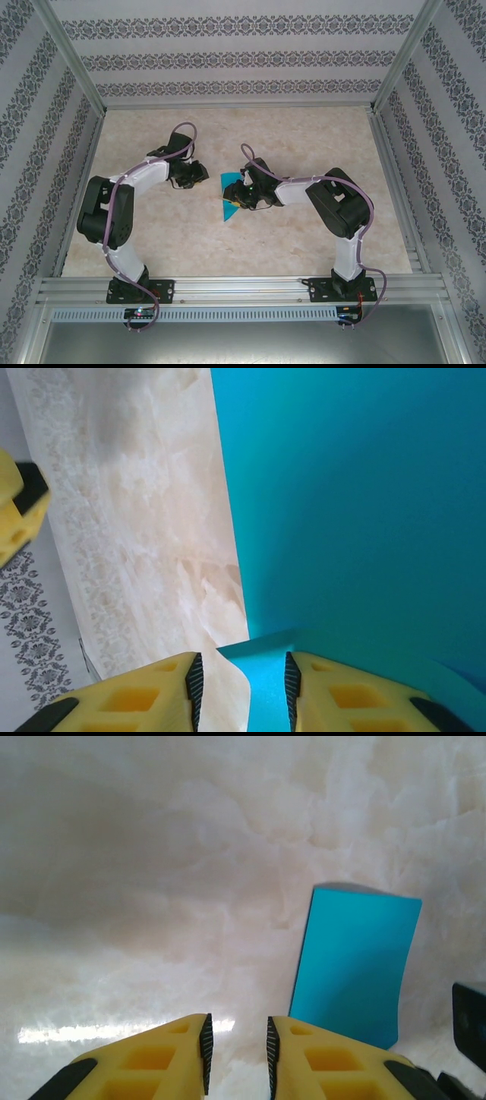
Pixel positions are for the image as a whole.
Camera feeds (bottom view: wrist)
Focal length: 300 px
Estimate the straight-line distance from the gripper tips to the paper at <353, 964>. 114 mm
